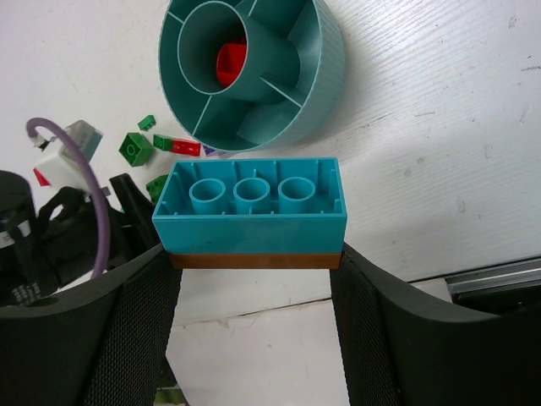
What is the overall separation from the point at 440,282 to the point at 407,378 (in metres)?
0.273

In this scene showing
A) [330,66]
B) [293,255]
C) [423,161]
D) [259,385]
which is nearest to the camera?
[293,255]

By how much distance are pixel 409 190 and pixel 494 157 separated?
0.234 ft

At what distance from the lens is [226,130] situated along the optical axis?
322 millimetres

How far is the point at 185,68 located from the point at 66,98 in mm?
353

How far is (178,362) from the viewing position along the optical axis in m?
0.497

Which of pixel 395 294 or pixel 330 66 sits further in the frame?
pixel 330 66

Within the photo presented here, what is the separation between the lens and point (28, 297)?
26.3 centimetres

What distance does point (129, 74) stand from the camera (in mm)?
430

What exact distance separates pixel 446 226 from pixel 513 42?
152 mm

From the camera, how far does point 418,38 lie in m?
0.277

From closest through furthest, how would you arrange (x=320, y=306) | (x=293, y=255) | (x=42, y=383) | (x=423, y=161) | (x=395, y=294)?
1. (x=42, y=383)
2. (x=395, y=294)
3. (x=293, y=255)
4. (x=423, y=161)
5. (x=320, y=306)

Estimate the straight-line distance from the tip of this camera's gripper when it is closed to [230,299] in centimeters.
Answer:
30.3

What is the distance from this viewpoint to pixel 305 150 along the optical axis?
34.3 cm

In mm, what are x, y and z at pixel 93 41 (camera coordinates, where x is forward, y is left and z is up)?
(449, 243, 227)

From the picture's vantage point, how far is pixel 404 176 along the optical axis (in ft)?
0.999

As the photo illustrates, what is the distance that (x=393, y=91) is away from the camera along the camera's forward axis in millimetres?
294

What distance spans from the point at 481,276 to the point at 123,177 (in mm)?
344

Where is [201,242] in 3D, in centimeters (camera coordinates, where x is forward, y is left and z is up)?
(11.6, 2.4, -1.2)

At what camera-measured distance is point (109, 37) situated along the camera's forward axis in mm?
434

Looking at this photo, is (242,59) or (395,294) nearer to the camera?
(395,294)

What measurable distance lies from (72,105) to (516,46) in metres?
0.546

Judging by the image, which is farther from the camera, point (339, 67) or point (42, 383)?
point (339, 67)

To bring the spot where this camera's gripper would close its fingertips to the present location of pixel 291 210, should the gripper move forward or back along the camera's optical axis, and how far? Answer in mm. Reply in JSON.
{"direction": "back", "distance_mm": 36}

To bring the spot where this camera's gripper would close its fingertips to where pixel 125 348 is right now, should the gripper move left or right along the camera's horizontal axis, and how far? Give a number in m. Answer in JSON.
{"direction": "left", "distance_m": 0.033}

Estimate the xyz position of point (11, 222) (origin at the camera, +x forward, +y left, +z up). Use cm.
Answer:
(22.8, 18.1, -1.0)

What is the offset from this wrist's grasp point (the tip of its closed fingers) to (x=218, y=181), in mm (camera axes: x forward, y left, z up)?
(-28, 13, 26)
